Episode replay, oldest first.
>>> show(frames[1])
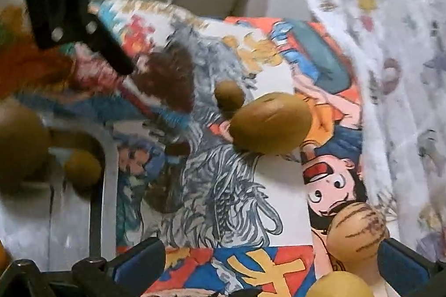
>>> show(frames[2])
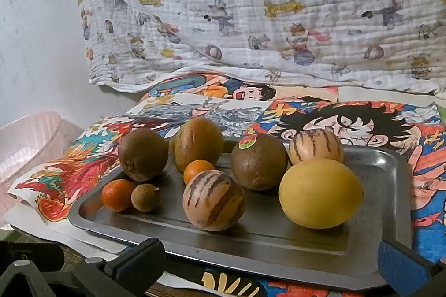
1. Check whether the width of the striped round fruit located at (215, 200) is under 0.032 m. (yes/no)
no
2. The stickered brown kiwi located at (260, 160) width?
I'd put it at 0.056 m.
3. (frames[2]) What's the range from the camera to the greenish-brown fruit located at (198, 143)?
About 0.341 m from the camera.
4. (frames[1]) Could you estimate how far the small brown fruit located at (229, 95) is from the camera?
Its depth is about 0.297 m.
